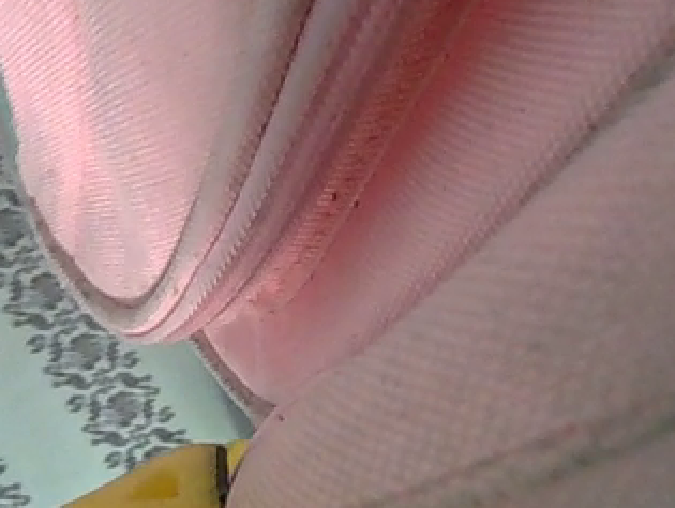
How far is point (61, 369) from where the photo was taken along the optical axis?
66.1cm

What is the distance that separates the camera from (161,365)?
0.715 metres

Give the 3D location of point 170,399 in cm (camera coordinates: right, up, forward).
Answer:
(-14.4, -12.4, 72.2)

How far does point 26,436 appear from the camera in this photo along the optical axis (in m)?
0.647

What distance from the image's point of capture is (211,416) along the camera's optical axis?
0.747 meters

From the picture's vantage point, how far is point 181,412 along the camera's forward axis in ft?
2.391

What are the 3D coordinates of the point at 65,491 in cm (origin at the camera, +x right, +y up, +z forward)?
(-21.7, -18.9, 66.8)

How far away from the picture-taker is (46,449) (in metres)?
0.656

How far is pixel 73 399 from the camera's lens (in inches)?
26.34

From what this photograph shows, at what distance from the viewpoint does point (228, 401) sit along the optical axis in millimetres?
757

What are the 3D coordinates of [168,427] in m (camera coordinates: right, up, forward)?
(-0.145, -0.147, 0.722)

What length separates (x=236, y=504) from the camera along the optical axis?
0.076m
